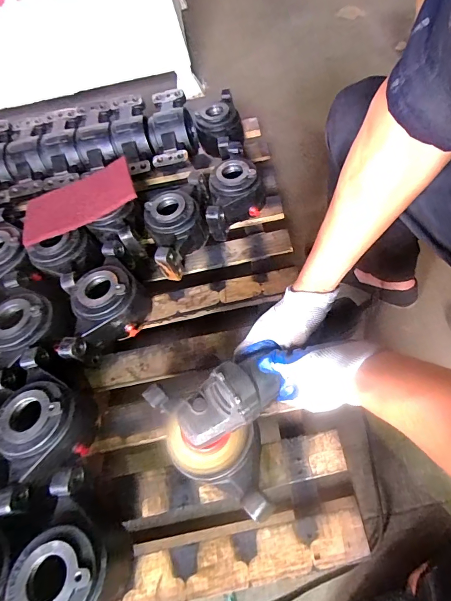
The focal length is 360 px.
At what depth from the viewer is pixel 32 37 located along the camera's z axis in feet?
3.669

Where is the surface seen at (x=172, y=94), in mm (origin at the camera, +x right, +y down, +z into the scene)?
(-122, -537, 942)

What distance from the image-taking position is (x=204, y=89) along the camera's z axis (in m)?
1.319

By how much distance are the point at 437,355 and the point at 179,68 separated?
1.230 meters

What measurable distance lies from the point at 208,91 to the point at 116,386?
111.8 cm

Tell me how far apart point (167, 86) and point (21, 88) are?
0.452 metres

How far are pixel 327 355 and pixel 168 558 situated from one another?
387 millimetres

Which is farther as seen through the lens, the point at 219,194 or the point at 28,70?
the point at 28,70

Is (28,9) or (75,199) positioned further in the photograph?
(28,9)

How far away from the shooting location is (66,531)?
1.637ft

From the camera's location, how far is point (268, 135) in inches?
41.22

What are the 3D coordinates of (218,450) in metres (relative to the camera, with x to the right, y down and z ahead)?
(0.000, 0.184, 0.480)

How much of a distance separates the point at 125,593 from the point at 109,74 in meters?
1.351

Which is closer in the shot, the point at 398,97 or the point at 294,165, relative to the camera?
the point at 398,97

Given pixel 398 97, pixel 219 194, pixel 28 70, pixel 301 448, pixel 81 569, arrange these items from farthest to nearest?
pixel 28 70, pixel 219 194, pixel 301 448, pixel 81 569, pixel 398 97

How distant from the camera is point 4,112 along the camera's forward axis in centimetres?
131.1

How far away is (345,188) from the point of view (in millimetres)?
353

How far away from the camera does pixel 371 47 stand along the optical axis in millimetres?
1322

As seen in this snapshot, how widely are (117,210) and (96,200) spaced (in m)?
0.043

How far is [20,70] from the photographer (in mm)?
1196

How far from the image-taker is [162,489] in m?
0.580

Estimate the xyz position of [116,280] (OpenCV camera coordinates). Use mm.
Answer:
(-175, -39, 669)

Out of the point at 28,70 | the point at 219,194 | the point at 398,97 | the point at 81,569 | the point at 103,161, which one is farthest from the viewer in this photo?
the point at 28,70
